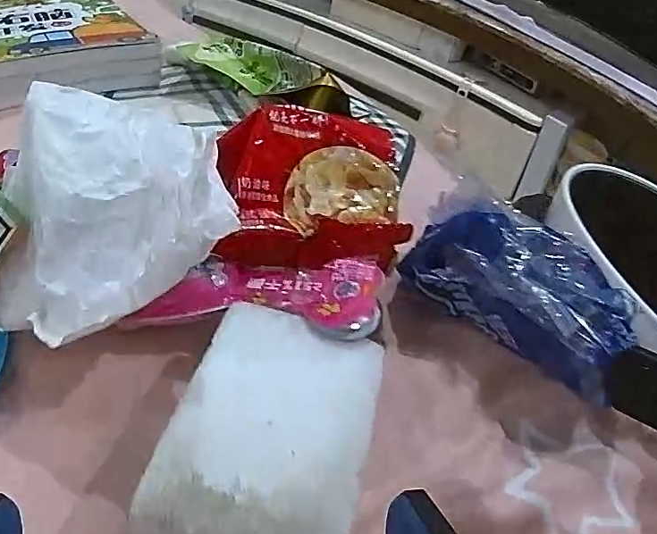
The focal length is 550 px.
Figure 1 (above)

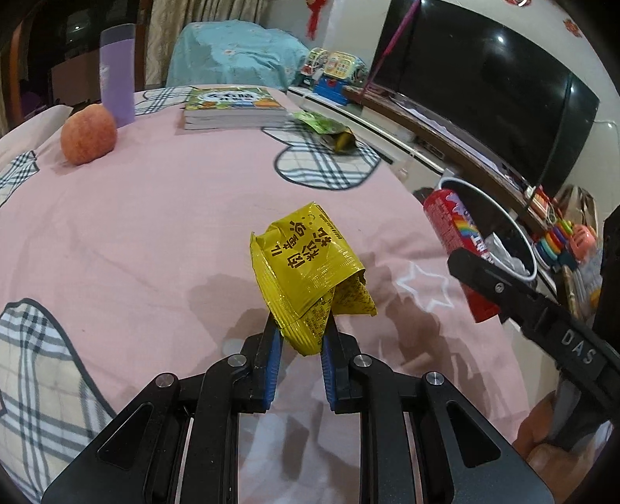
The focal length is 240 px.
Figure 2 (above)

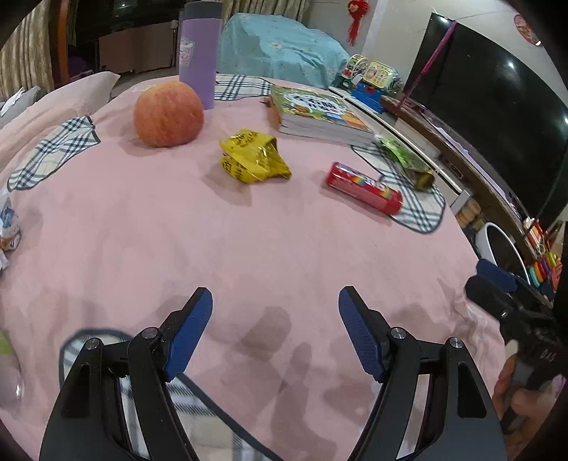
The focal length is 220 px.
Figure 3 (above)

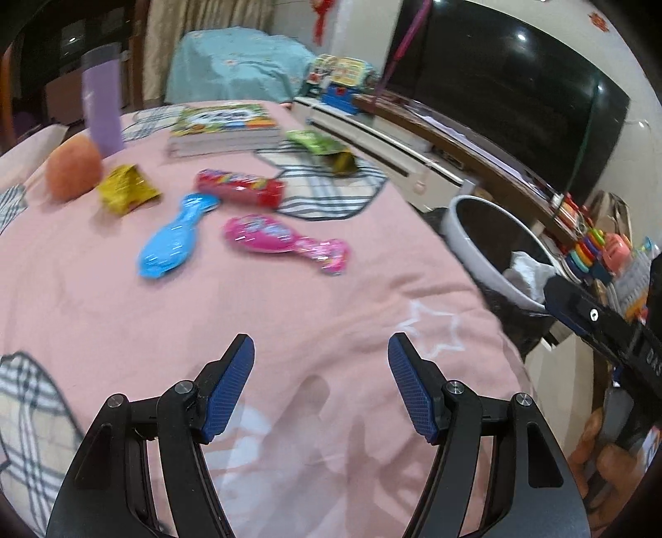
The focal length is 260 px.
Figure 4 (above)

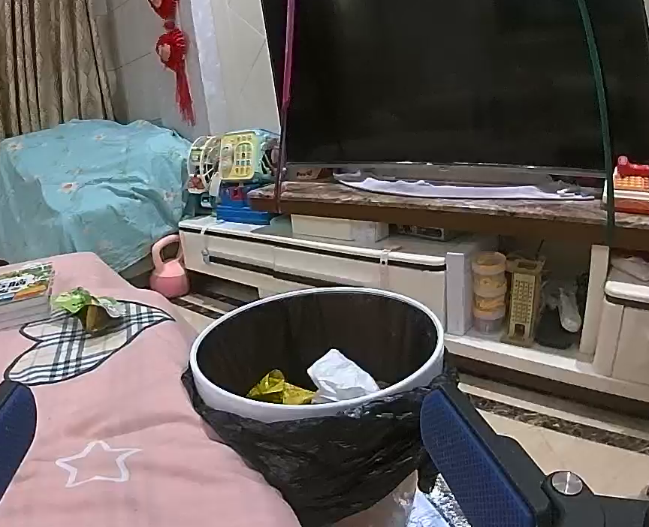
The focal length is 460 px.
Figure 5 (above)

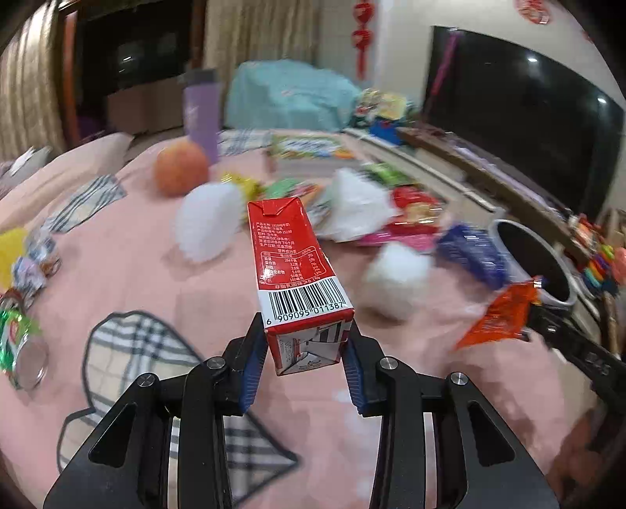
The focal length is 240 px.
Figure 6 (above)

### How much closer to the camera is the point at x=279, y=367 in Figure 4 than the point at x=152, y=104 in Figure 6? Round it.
226 cm

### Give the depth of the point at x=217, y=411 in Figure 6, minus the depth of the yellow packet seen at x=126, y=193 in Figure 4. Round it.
-13 cm

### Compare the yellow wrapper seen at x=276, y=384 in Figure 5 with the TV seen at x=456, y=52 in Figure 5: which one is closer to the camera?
the yellow wrapper

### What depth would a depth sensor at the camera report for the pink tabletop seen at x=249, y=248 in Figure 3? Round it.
~17 cm

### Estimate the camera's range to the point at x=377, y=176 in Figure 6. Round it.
~41 cm

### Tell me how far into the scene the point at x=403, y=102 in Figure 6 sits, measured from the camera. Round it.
~119 cm

